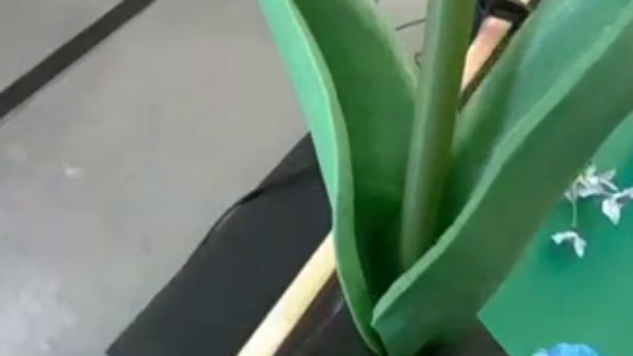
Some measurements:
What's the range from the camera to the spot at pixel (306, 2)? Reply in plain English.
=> Looks like 9.6 cm.
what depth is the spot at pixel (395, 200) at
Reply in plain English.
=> The camera is 9.4 cm from the spot at pixel (395, 200).
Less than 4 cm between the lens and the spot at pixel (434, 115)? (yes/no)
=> no
